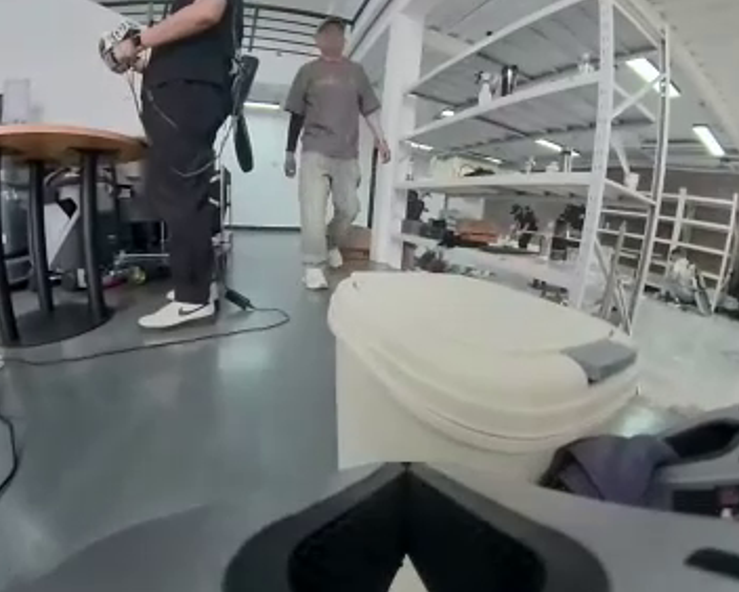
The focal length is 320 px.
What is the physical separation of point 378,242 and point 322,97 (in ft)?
4.48

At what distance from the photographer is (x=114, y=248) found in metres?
1.62

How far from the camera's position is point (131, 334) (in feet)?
3.62

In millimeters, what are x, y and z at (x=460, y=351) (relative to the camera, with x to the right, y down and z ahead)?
(54, 33, 181)

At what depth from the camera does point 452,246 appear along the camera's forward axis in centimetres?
194.4

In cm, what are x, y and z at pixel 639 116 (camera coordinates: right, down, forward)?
(129.5, -90.3, 111.7)

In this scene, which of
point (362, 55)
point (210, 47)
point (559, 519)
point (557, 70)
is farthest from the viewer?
point (362, 55)

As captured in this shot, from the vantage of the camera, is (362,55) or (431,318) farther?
(362,55)

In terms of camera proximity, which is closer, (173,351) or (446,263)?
(173,351)

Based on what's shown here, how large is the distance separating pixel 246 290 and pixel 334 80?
1.40 meters

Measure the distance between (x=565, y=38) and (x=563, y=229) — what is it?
1082 mm

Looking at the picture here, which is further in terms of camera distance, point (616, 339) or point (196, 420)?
point (196, 420)

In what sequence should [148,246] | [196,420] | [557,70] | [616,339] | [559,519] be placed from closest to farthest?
[559,519], [616,339], [196,420], [557,70], [148,246]

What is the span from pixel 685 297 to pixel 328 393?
585.5cm

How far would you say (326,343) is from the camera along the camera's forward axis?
47.00 inches

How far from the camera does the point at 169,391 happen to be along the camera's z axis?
796mm

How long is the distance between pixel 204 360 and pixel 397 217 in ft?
7.11

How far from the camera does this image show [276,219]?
5.64 m

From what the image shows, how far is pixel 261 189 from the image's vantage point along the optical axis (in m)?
5.41

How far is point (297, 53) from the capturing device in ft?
14.03

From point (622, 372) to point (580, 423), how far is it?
52 millimetres

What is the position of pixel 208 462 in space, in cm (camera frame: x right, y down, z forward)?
(-34.0, 34.3, 58.2)

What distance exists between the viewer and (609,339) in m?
0.20
